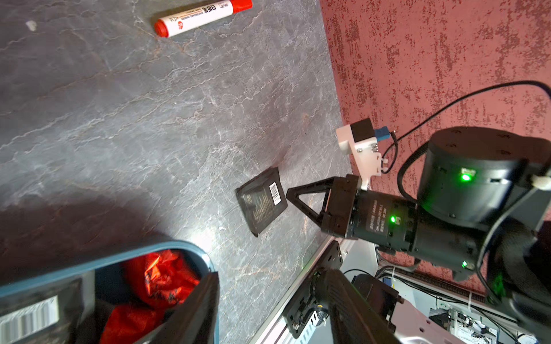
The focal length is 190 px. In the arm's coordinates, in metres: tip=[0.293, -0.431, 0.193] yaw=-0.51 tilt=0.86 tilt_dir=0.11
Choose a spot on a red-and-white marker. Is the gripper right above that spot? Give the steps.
Red-and-white marker: pixel (171, 25)
Where the gripper would land: (168, 216)
Gap right in the picture: about -0.001 m
Gap up in the picture: about 0.196 m
Picture right, in the arm's axes = (cos(yaw), sin(yaw)) = (cos(-0.51), sin(-0.51)) = (0.873, -0.488)
Picture up, in the arm's axes = (-sin(yaw), cos(yaw)) = (0.488, 0.873)
Move = gap right * picture right + gap up * picture up = -0.001 * (0.873, -0.488) + 0.196 * (0.488, 0.873) = (0.095, 0.172) m
Target = tip + move = (0.293, -0.431) + (0.095, 0.172) = (0.388, -0.259) m
Length of the move = sqrt(0.095^2 + 0.172^2) = 0.196 m
Lined up (within 0.02 m)? 0.196 >= 0.02, so no
